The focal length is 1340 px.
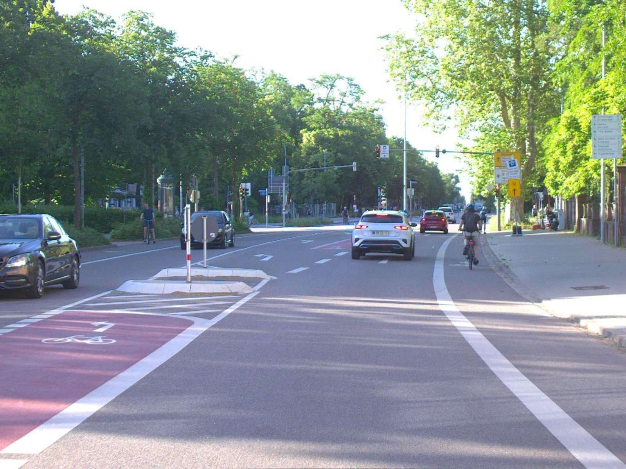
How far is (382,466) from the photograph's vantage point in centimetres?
784

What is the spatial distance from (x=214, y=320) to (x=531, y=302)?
643cm

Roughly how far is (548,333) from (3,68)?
2408cm

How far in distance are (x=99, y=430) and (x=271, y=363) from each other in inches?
159

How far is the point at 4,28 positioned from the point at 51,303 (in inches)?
646

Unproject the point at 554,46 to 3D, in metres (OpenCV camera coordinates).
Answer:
(14.33, -11.09, 79.48)

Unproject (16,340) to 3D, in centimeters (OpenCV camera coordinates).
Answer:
(-321, 114, 1454)

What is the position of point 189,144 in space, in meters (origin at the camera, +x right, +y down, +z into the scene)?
(-6.53, -4.72, 71.01)

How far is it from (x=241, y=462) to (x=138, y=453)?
68 cm

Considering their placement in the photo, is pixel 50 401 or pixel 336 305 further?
pixel 336 305

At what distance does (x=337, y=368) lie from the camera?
1253cm

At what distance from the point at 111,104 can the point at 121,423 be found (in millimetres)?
45315

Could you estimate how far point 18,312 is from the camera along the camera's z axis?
60.5ft

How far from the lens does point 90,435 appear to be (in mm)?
8762

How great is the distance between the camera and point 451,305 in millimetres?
20684

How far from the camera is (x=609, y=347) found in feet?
48.3

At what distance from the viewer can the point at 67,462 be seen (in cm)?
786

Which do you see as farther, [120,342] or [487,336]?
[487,336]

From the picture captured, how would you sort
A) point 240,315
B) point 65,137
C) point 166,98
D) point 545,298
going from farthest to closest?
1. point 166,98
2. point 65,137
3. point 545,298
4. point 240,315

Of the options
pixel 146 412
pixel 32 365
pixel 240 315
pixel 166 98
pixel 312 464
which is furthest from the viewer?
pixel 166 98

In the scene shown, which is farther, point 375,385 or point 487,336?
point 487,336

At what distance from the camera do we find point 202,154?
71.0 meters

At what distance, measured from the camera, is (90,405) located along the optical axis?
33.0 ft
